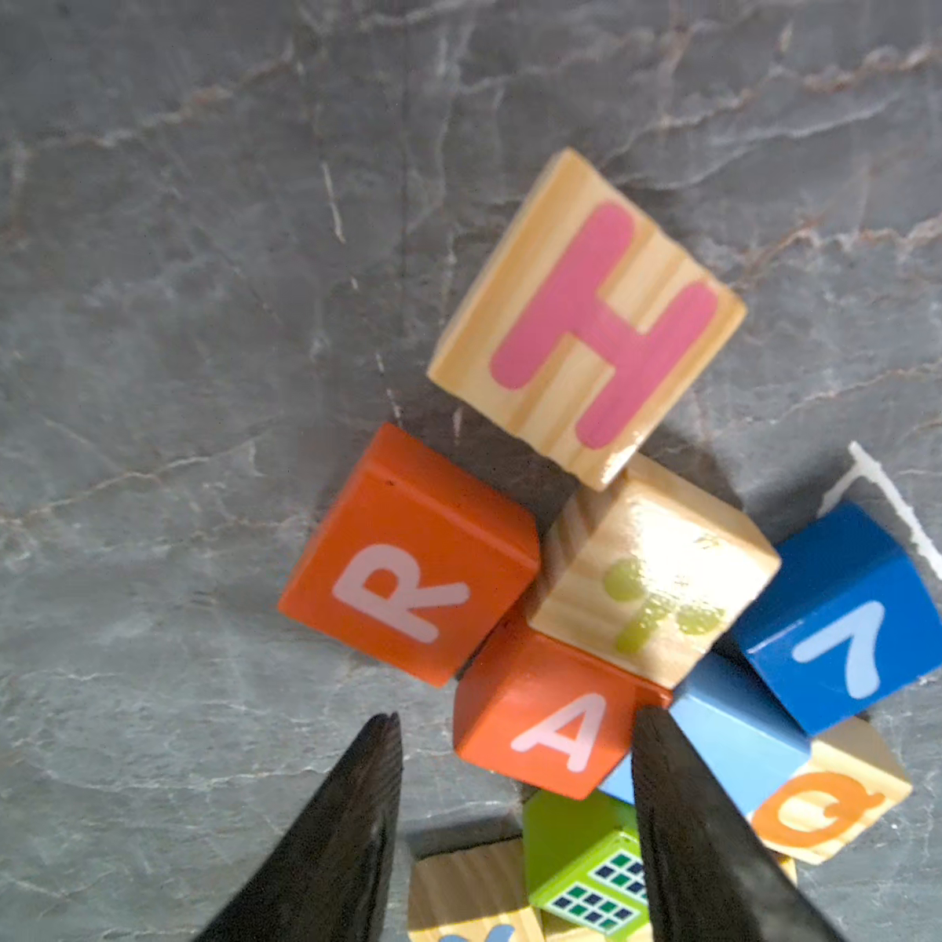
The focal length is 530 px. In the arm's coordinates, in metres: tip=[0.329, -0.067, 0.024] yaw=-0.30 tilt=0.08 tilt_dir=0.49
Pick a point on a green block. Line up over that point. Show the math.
Green block: pixel (582, 852)
Where the gripper would land: (517, 747)
Error right in the image ~ 0.012 m
Error up in the image ~ -0.027 m
Image right, in the arm's axes = (cos(yaw), sin(yaw)) = (cos(-0.30), sin(-0.30)) = (0.955, -0.296)
Image up, in the arm's axes = (-sin(yaw), cos(yaw)) = (0.296, 0.955)
Move = error right * image right + error up * image up = 0.012 * (0.955, -0.296) + (-0.027) * (0.296, 0.955) = (0.003, -0.029) m
Target = tip + move = (0.329, -0.067) + (0.003, -0.029) = (0.332, -0.096) m
Distance to move = sqrt(0.003**2 + (-0.029)**2) = 0.029 m
Already lined up (within 0.02 m)? 0.029 >= 0.02, so no
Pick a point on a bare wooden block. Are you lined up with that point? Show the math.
Bare wooden block: pixel (467, 894)
Where the gripper would land: (517, 747)
Error right in the image ~ -0.012 m
Error up in the image ~ -0.054 m
Image right, in the arm's axes = (cos(yaw), sin(yaw)) = (cos(-0.30), sin(-0.30)) = (0.955, -0.296)
Image up, in the arm's axes = (-sin(yaw), cos(yaw)) = (0.296, 0.955)
Move = error right * image right + error up * image up = -0.012 * (0.955, -0.296) + (-0.054) * (0.296, 0.955) = (-0.027, -0.048) m
Target = tip + move = (0.329, -0.067) + (-0.027, -0.048) = (0.302, -0.115) m
Distance to move = sqrt((-0.027)**2 + (-0.048)**2) = 0.055 m
Lined up (within 0.02 m)? 0.055 >= 0.02, so no
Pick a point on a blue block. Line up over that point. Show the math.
Blue block: pixel (839, 636)
Where the gripper would land: (517, 747)
Error right in the image ~ 0.054 m
Error up in the image ~ 0.021 m
Image right, in the arm's axes = (cos(yaw), sin(yaw)) = (cos(-0.30), sin(-0.30)) = (0.955, -0.296)
Image up, in the arm's axes = (-sin(yaw), cos(yaw)) = (0.296, 0.955)
Move = error right * image right + error up * image up = 0.054 * (0.955, -0.296) + 0.021 * (0.296, 0.955) = (0.058, 0.004) m
Target = tip + move = (0.329, -0.067) + (0.058, 0.004) = (0.387, -0.063) m
Distance to move = sqrt(0.058**2 + 0.004**2) = 0.058 m
Already lined up (within 0.02 m)? 0.058 >= 0.02, so no
